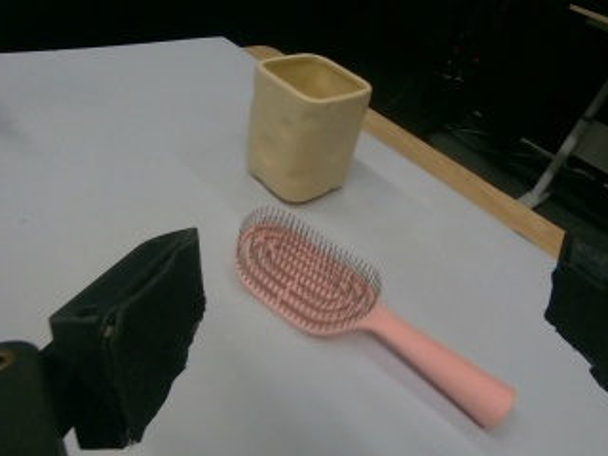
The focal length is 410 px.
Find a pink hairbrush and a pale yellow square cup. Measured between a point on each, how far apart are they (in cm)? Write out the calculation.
Pink hairbrush: pixel (341, 301), depth ≈ 30.5 cm
Pale yellow square cup: pixel (306, 124), depth ≈ 33.4 cm
Offset in the image plane ≈ 14.0 cm
Depth offset = 33.4 - 30.5 = 2.9 cm
Total distance = √(offset in the image plane² + depth offset²) = √(14.0² + 2.9²) = 14.3 cm
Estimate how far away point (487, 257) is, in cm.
40.6
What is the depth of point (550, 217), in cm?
169.6
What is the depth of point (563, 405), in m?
0.297
